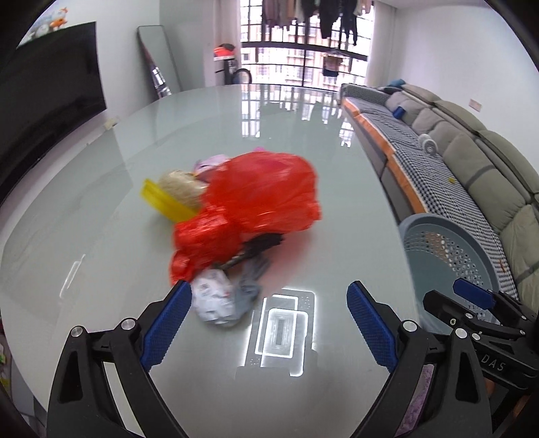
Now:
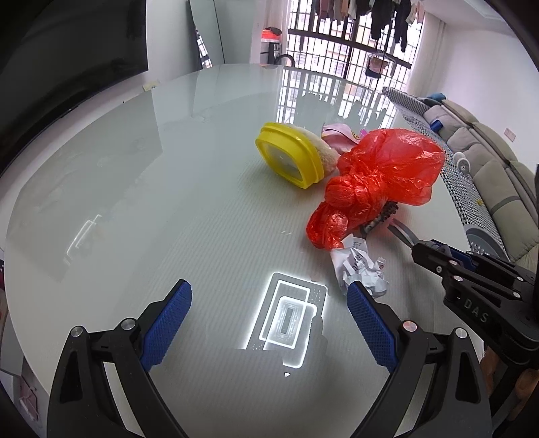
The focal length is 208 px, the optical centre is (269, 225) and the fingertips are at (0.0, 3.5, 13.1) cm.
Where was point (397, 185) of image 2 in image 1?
[248, 217]
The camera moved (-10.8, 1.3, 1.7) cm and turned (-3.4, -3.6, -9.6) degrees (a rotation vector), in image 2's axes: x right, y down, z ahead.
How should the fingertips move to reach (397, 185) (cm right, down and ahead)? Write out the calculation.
In image 1: (248, 217)
Lens distortion: too large to triangulate
Depth by eye ~ 13.7 cm
Right of the camera ~ 9.9 cm
Down from the camera ~ -3.1 cm
Offset = (right, down, depth) - fingertips = (9.9, -3.1, 13.7) - (0.0, 3.5, 13.1) = (9.9, -6.6, 0.6) cm
Would closing now pinch that exact spot? no
